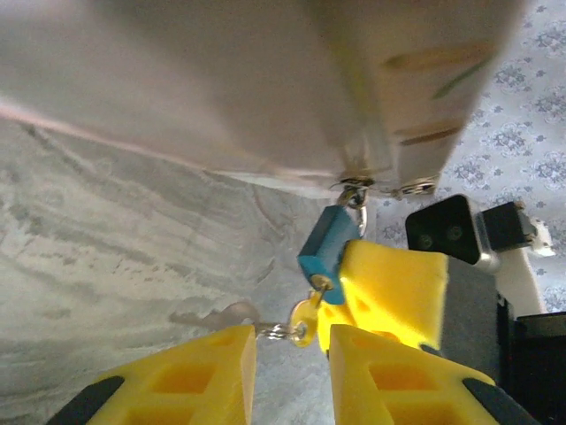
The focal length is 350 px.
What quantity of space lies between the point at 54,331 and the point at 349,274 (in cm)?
8.2

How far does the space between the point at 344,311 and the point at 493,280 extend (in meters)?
0.065

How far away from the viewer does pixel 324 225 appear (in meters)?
0.120

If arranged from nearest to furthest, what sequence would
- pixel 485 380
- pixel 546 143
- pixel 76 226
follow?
pixel 485 380, pixel 76 226, pixel 546 143

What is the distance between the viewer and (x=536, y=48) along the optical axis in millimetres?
613

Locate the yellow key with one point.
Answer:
[307, 313]

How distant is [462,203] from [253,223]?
11.1cm

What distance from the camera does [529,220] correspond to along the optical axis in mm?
178

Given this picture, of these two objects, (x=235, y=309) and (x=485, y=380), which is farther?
(x=235, y=309)

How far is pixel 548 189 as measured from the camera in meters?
0.594

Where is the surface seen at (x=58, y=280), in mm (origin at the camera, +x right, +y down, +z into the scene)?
(-54, 16, 81)

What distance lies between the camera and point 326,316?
0.127m

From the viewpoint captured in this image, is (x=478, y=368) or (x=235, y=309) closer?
(x=478, y=368)

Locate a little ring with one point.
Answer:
(279,332)

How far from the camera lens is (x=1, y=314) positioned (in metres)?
0.070

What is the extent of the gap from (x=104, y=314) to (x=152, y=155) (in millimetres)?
49

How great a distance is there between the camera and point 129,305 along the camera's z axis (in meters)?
0.101

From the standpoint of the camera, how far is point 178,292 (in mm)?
122

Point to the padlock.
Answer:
(329, 243)

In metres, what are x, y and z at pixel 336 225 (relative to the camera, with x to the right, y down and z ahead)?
(0.017, 0.004, 0.120)
